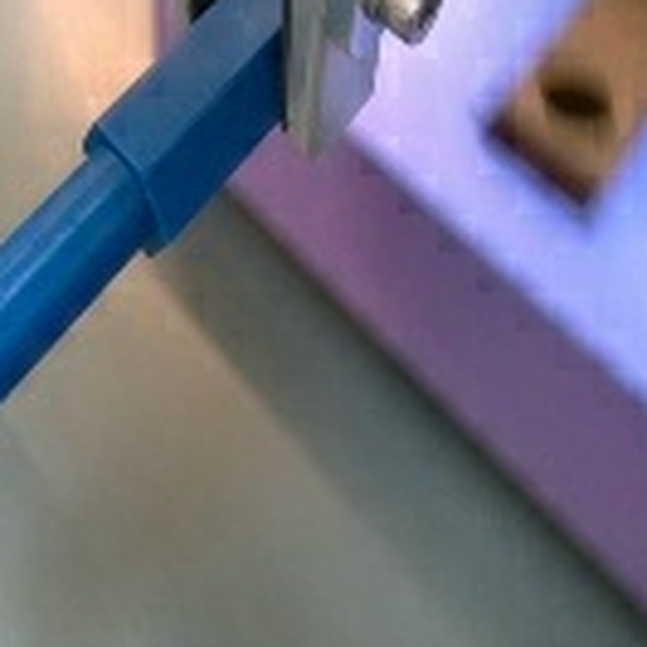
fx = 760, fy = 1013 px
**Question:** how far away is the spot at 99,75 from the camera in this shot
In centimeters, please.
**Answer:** 26.3

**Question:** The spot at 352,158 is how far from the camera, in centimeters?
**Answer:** 19.8

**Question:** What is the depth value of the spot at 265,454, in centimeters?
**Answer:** 21.1

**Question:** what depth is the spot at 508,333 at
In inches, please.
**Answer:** 7.5

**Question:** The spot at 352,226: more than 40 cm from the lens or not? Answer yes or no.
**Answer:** no

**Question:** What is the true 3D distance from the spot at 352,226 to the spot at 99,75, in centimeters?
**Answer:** 11.3

